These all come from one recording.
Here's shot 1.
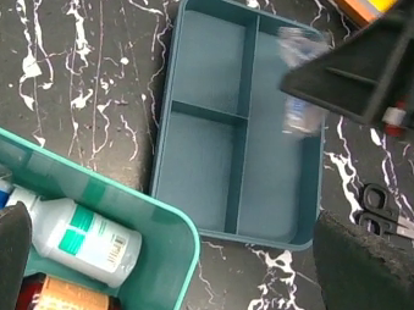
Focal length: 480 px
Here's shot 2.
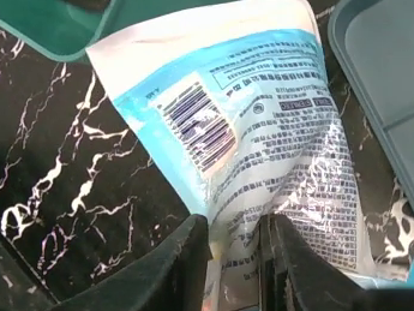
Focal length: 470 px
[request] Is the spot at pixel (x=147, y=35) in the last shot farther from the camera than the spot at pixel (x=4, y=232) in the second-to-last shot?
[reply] yes
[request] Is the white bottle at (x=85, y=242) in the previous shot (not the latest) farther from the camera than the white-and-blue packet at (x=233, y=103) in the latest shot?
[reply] yes
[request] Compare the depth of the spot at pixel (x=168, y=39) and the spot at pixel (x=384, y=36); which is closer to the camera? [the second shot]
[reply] the spot at pixel (x=168, y=39)
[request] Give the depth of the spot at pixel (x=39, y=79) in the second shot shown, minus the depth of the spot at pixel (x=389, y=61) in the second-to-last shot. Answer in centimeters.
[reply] 13.8 cm
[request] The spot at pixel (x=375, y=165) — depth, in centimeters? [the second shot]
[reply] 28.8 cm
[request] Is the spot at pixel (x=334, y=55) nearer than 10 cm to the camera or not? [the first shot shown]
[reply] no
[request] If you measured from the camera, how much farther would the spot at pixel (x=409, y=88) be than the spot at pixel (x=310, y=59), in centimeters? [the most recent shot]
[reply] 10.8 cm
